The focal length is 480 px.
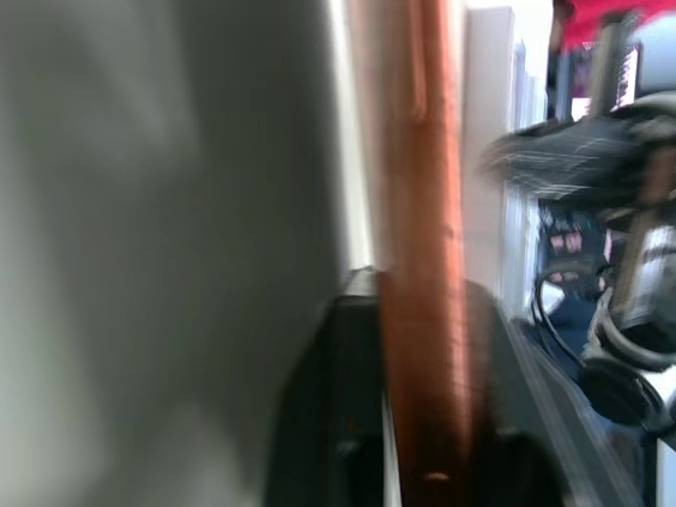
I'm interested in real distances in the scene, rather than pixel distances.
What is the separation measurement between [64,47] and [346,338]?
0.173 ft

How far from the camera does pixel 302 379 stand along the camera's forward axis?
0.07m

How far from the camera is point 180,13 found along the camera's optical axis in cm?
7.2

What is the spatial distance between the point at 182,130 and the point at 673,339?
1.013ft

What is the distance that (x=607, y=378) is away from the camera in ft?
1.02

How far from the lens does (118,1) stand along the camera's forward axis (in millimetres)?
64

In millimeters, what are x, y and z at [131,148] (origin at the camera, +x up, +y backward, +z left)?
(15, -68, 29)

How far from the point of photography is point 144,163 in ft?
0.23

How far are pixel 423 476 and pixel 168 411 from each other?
40 mm

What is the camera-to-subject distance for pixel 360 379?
6.2 cm

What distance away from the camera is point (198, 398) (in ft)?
0.25

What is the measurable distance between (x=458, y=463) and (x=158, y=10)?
75 millimetres

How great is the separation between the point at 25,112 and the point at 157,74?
0.064 ft

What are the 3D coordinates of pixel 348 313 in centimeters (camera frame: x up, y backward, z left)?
(-0.9, -7.3, -0.2)

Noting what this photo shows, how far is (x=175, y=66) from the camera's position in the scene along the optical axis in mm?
72

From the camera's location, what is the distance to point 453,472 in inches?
2.37

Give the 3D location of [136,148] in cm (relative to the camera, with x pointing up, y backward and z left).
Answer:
(1.5, -6.9, 2.9)

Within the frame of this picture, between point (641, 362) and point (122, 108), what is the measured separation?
33.2 centimetres
